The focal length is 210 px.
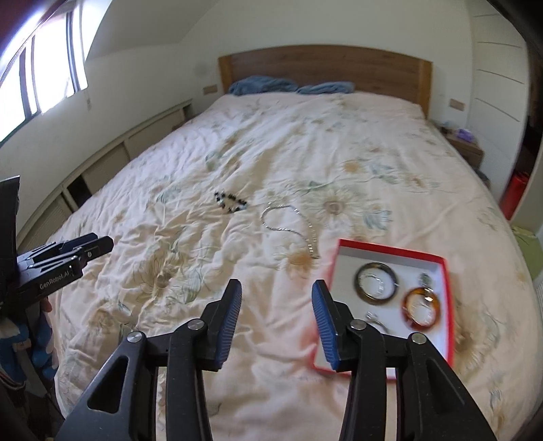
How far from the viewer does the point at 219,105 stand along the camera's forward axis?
4.320 ft

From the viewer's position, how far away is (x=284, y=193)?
492 mm

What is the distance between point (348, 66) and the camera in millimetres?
1203

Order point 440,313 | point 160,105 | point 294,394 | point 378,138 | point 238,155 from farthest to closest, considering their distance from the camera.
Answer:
point 160,105
point 378,138
point 238,155
point 440,313
point 294,394

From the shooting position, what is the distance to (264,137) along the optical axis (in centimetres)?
77.5

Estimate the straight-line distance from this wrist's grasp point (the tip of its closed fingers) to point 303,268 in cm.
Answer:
22.4

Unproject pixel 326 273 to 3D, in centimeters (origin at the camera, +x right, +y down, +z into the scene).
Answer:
(8.1, 7.0, 33.2)

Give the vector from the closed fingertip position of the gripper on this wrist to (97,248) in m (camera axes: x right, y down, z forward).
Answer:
(-0.188, -0.019, 0.029)

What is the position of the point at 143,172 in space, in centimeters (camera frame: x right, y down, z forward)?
(-56.9, -25.2, 73.6)

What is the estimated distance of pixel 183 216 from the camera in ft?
1.490

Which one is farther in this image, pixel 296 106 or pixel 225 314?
pixel 296 106

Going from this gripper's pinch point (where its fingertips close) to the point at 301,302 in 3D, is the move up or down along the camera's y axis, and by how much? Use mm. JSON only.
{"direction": "down", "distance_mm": 70}

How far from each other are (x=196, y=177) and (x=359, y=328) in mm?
616

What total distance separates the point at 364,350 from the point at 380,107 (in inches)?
56.00

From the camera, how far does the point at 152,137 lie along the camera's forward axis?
59.00 inches

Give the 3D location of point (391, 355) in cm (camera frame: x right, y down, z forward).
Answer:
(4.4, 4.8, 6.1)

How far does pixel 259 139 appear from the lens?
0.770 meters

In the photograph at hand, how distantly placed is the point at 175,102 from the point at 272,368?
2.242m

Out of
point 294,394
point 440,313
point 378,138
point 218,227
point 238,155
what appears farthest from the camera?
point 378,138

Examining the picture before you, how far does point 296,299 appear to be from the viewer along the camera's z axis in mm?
309

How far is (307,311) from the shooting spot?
29.0 centimetres

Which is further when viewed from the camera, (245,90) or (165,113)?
(165,113)

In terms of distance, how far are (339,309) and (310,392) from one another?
0.638 ft

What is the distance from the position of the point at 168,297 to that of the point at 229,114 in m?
1.233

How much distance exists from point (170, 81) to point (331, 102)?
1560mm

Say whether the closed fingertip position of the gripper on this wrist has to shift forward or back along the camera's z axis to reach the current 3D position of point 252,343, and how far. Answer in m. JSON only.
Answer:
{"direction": "forward", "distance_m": 0.136}
